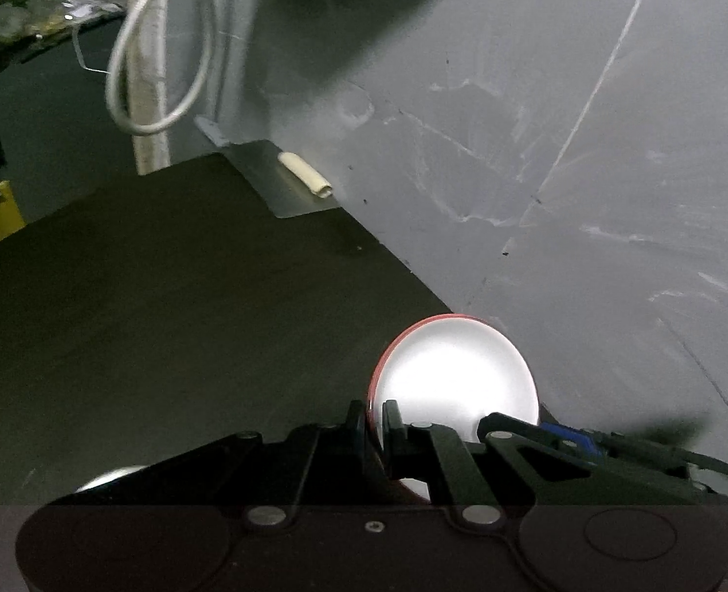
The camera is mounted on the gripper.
range pixel 95,130 to the small beige roll at pixel 307,175: 31.4 in
dark tabletop position in the image: 199,303
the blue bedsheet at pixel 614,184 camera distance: no blue bedsheet in view
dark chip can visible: no
